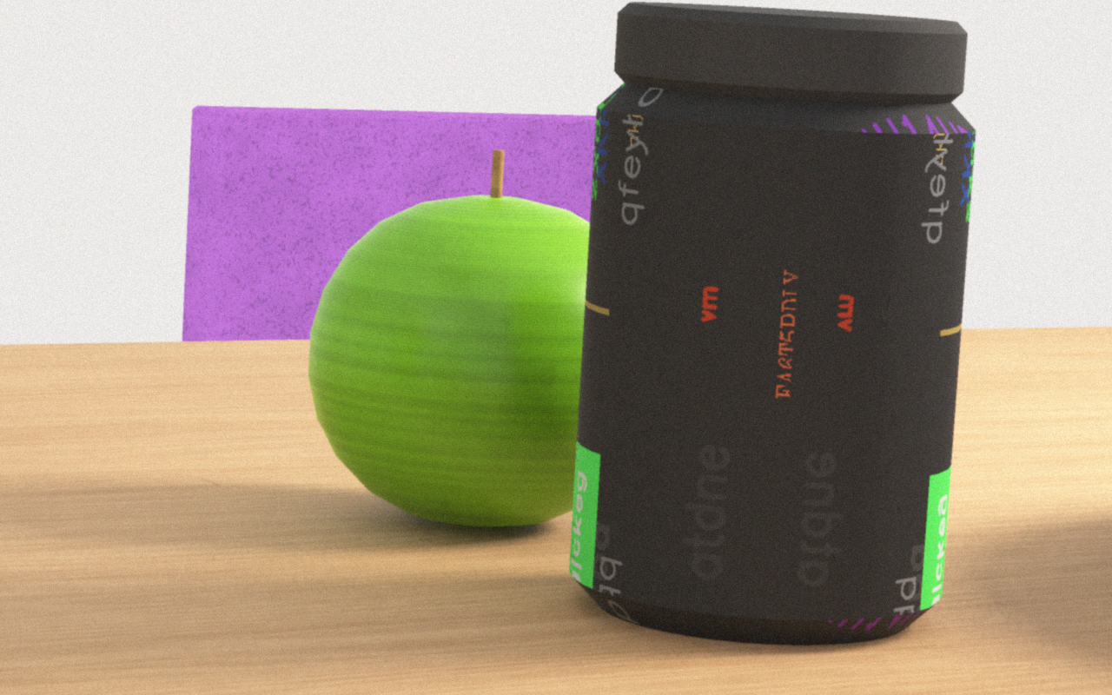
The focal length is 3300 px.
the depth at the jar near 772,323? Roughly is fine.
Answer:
59 centimetres
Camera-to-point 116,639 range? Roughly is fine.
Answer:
58 centimetres
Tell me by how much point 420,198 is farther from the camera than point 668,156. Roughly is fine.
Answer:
299 centimetres
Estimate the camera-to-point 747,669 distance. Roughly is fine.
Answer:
58 centimetres
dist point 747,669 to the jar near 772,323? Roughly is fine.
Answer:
6 centimetres
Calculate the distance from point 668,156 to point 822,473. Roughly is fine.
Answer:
6 centimetres
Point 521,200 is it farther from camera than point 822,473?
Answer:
yes
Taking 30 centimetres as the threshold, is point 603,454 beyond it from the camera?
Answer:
yes
